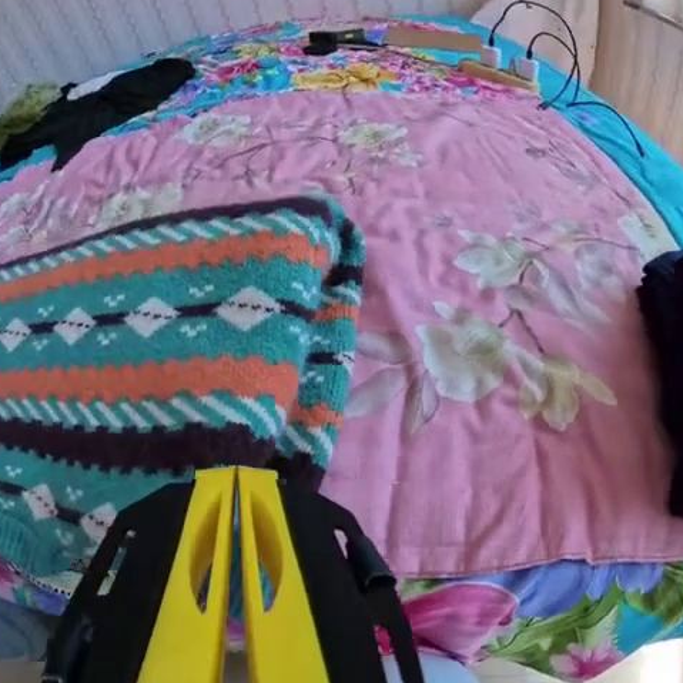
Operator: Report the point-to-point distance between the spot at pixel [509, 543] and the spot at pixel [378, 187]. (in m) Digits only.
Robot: 0.434
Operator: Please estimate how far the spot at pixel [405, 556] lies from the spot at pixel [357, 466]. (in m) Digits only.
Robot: 0.074
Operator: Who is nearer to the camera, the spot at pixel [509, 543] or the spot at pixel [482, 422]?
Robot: spot at pixel [509, 543]
